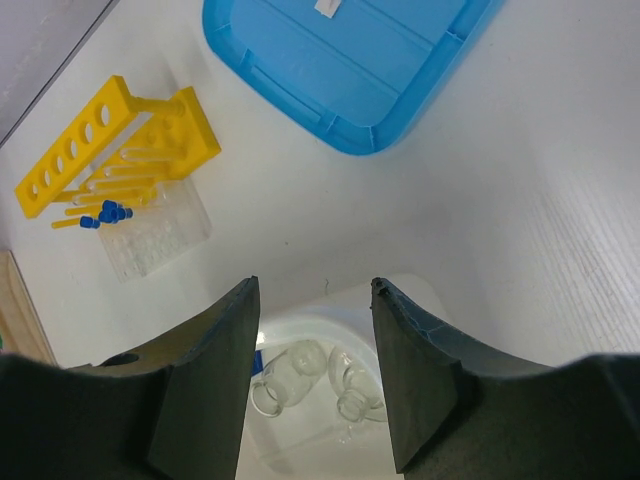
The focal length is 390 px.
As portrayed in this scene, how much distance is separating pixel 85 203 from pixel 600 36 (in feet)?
1.55

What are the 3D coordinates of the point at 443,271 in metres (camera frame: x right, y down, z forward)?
(0.104, 0.025, 0.327)

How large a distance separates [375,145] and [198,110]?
20.3 cm

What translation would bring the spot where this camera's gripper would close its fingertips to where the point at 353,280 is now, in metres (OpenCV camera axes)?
(0.033, 0.020, 0.218)

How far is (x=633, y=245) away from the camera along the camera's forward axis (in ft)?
0.87

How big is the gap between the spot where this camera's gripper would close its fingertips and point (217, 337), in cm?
6.5

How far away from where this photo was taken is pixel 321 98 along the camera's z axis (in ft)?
1.11

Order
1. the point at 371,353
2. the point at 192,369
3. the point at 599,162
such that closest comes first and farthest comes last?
the point at 192,369
the point at 371,353
the point at 599,162

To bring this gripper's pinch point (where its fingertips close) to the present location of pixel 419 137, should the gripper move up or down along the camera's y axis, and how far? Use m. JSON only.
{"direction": "up", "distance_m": 0.101}

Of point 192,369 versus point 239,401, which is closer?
point 192,369

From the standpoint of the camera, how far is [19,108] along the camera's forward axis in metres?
0.57

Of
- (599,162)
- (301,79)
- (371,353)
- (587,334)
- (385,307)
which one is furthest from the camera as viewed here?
(301,79)

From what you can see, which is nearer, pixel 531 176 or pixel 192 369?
pixel 192 369

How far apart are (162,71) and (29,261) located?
0.43 metres

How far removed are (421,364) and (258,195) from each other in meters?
0.34

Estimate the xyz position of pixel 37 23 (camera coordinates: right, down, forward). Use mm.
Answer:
(-339, -262, 465)

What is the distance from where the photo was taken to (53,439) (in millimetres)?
38

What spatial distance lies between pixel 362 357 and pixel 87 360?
597mm

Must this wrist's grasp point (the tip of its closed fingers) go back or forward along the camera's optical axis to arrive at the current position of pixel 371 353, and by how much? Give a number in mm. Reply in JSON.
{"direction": "forward", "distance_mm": 21}

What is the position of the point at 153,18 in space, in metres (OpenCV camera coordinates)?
(-0.184, -0.246, 0.427)

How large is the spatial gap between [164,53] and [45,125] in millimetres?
260

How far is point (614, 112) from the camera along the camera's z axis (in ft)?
0.84

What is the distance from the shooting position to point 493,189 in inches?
11.74

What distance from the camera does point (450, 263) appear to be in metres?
0.32

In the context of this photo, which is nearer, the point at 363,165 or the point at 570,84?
the point at 570,84

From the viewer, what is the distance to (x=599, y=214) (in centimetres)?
27.0

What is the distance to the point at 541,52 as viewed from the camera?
269 mm
